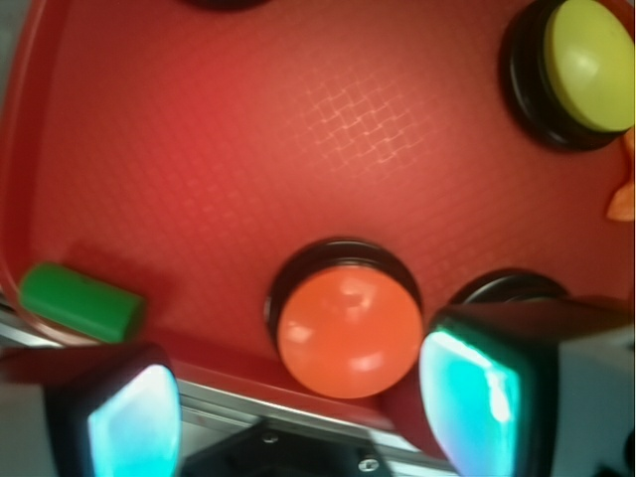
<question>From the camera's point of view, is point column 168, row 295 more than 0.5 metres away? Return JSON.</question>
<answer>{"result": false}</answer>
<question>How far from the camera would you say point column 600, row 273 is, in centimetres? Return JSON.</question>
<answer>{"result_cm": 18.4}</answer>
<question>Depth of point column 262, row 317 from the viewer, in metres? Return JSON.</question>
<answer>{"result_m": 0.191}</answer>
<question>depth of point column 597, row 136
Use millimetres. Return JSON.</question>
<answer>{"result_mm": 143}</answer>
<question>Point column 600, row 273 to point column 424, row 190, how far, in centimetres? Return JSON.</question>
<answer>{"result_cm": 12.5}</answer>
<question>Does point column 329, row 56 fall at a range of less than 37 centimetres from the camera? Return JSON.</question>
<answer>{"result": true}</answer>
